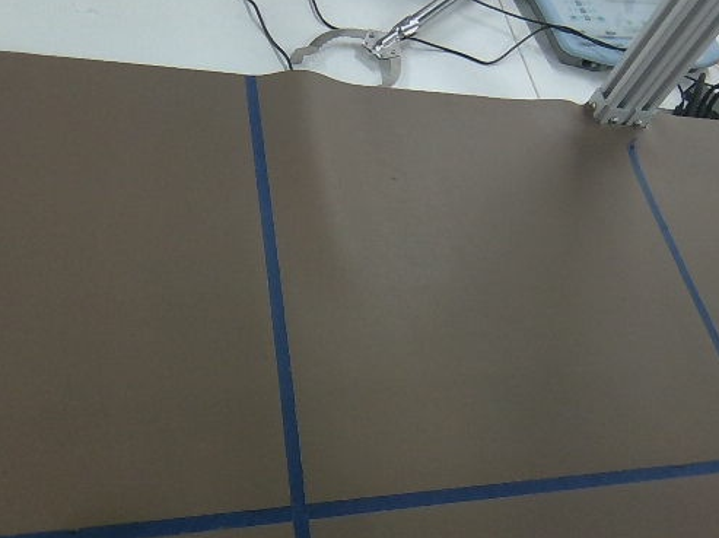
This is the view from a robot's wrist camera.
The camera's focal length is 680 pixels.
Pixel 250,118 has a depth from the camera of 23.8 inches.
The distance from the camera to pixel 626,436 comes out to 20.6 inches.
The depth of pixel 531,15 is 39.5 inches.
